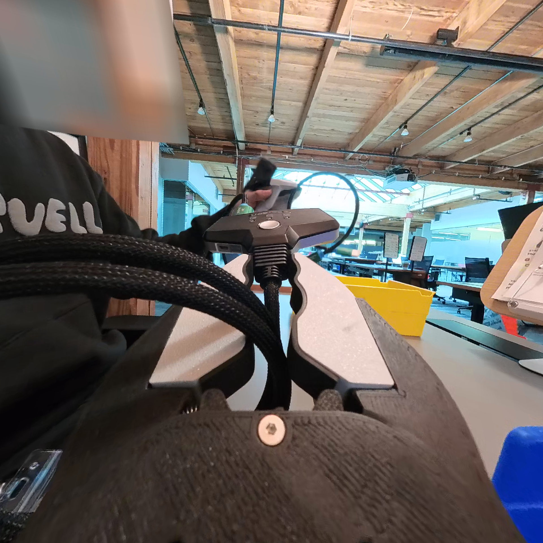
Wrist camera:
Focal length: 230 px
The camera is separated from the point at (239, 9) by 2.5 m.
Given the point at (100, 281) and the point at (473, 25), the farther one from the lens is the point at (473, 25).
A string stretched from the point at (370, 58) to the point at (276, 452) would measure 4.2 m.
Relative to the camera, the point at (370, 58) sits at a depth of 2.9 m.
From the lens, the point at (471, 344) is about 0.5 m away.
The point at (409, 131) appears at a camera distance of 4.5 m.
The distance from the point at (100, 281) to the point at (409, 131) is 5.9 m.
